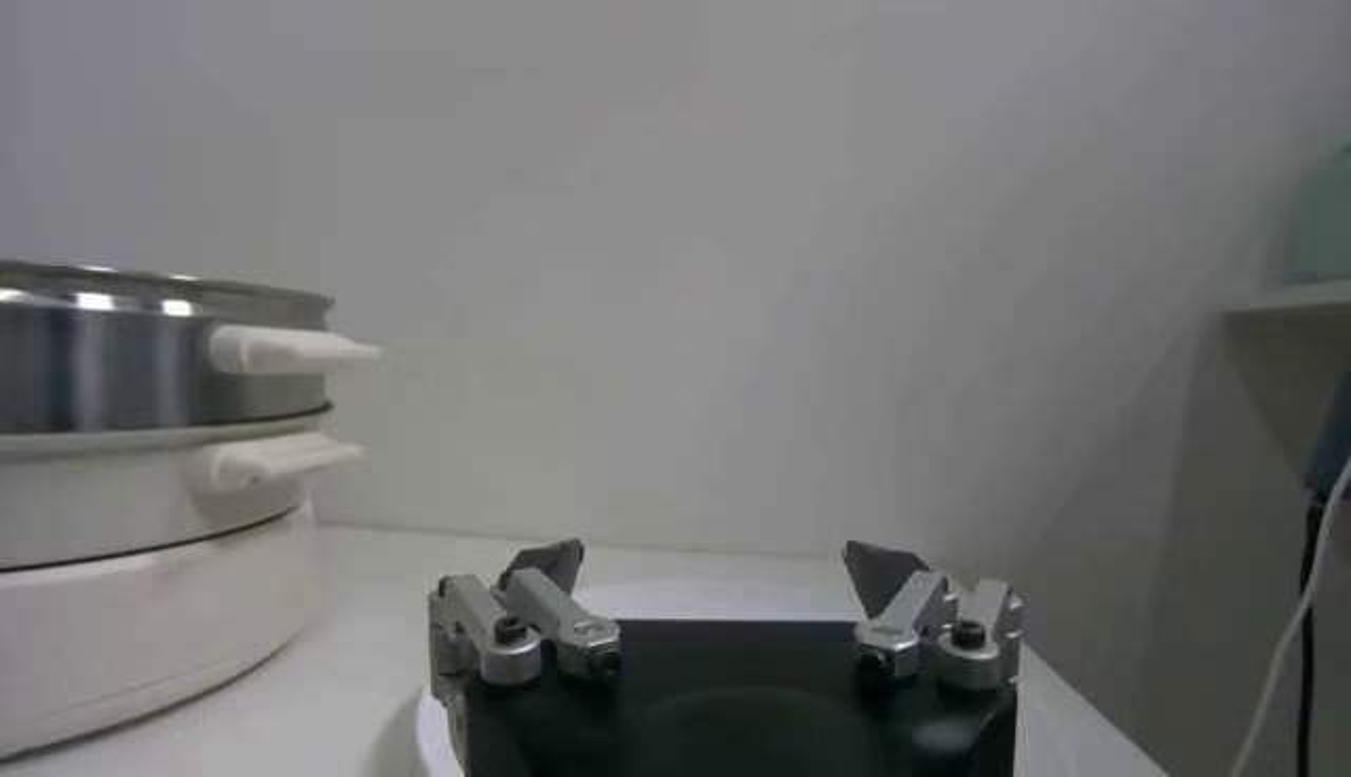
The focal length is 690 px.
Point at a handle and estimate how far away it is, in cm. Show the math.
Position in the image: (250, 349)
Edges: (210, 350), (378, 350)
Span in pixels = 378 - 210 = 168 px
Physical span ~ 8.6 cm
Distance from the camera = focal length * physical span / span in pixels = 690 * 8.6 / 168 = 35.3 cm
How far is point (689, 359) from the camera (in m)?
0.693
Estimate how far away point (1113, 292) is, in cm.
69.6
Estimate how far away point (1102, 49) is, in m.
0.673
